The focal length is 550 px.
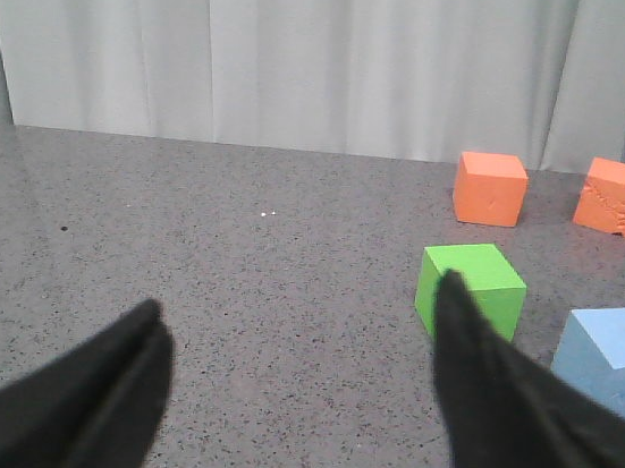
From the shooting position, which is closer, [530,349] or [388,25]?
[530,349]

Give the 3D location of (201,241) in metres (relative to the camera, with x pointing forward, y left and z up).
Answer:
(0.557, 0.111, -0.008)

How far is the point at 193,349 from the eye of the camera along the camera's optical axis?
1.416 feet

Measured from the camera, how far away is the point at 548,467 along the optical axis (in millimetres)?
77

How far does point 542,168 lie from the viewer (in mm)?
737

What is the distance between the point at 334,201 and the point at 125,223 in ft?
0.75

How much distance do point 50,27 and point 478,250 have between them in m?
0.61

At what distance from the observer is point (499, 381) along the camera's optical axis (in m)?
0.09

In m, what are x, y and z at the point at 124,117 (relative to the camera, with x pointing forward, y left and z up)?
(0.767, 0.259, 0.161)

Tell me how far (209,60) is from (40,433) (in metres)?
0.69

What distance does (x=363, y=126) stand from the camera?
2.423 ft

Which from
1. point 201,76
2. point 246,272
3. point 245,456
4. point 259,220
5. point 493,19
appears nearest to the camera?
point 245,456

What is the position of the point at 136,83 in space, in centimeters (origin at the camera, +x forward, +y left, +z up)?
(74.0, 23.4, 20.1)

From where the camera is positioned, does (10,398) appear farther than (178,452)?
No

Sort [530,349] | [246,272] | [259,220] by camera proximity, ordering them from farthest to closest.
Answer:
1. [259,220]
2. [246,272]
3. [530,349]

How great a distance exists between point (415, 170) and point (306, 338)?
350 mm

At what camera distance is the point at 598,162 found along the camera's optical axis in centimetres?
61.6

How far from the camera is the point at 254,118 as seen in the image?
2.445 feet

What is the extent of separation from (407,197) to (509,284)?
25.6 cm

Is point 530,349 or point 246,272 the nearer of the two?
point 530,349

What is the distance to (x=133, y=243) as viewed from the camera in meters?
0.55

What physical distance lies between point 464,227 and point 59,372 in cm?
56.1

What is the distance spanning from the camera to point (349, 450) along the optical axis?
1.188ft
